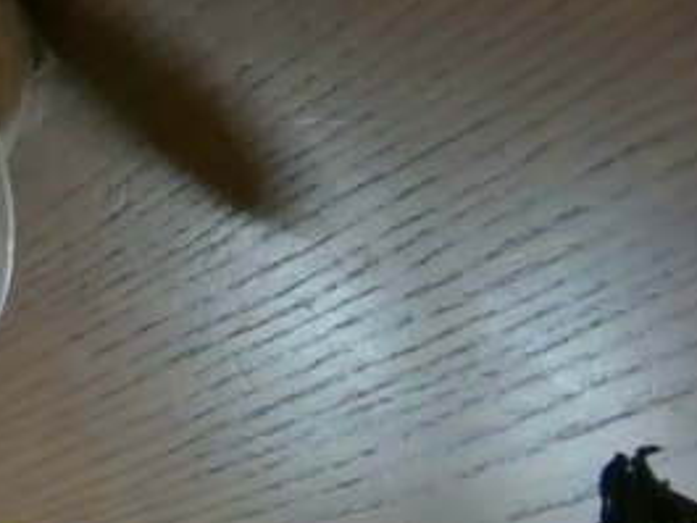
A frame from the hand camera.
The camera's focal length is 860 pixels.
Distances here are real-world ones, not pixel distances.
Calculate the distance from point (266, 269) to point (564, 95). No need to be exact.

approx. 7 cm

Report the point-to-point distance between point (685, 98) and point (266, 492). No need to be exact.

approx. 13 cm

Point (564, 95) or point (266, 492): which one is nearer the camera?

point (564, 95)

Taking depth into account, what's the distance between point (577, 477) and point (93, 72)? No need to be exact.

approx. 14 cm

